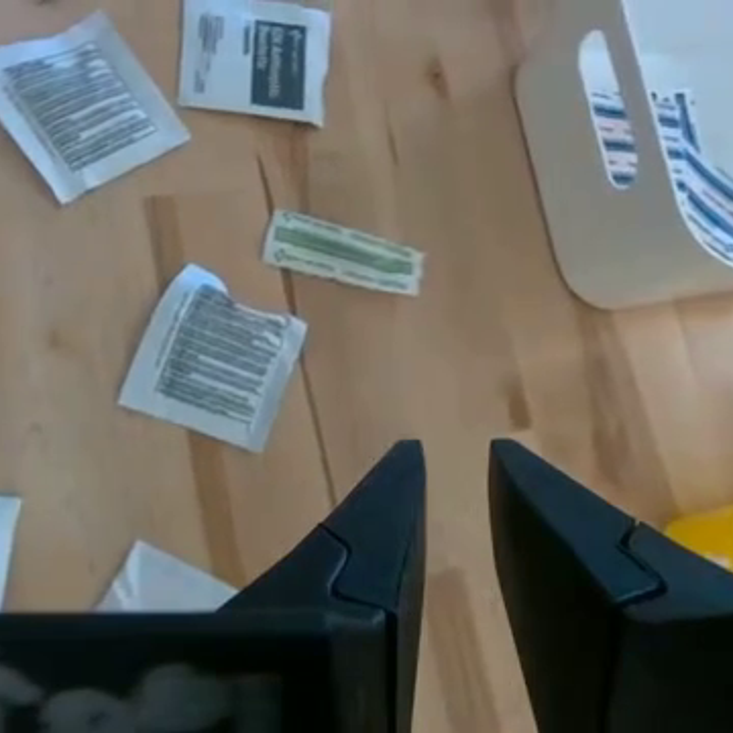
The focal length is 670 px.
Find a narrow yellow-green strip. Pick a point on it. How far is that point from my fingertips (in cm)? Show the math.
Where the fingertips would meet: at (471, 474), depth ≈ 10.9 cm
Narrow yellow-green strip: at (345, 249), depth ≈ 25.5 cm
Forward = object depth - fingertip depth = 25.5 - 10.9 = 14.6 cm
Right of the fingertips ≈ -3.4 cm
Down from the fingertips ≈ -6.1 cm
Straight-line distance = √(forward² + right² + down²) = √(14.6² + (-3.4)² + (-6.1)²) = 16.2 cm
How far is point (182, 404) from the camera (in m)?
0.224
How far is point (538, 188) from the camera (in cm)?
29.1
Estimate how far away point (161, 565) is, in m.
0.214
